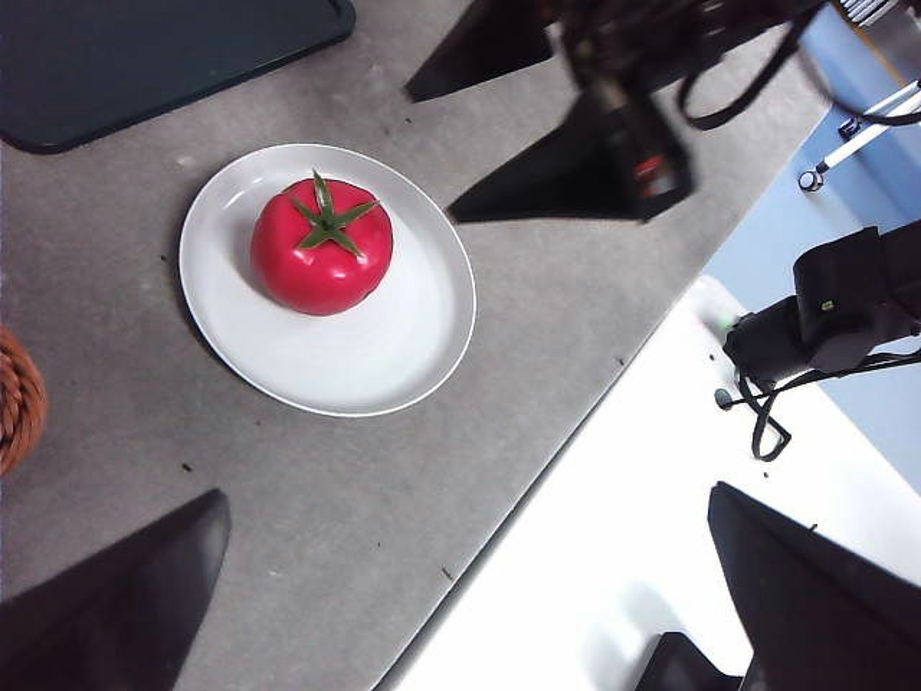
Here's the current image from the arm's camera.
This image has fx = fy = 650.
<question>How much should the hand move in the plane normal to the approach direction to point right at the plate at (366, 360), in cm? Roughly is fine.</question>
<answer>You'd move 7 cm to the left and 8 cm down.</answer>
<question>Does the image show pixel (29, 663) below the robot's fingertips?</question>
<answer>Yes.</answer>
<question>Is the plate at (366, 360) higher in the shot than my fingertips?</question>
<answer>Yes.</answer>
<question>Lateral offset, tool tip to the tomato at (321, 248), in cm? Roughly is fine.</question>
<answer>I'd say 9 cm to the left.</answer>
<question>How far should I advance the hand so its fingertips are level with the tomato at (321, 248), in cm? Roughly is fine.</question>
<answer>26 cm from the fingertips.</answer>
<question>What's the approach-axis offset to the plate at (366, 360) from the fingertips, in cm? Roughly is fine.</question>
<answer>28 cm along the approach axis.</answer>
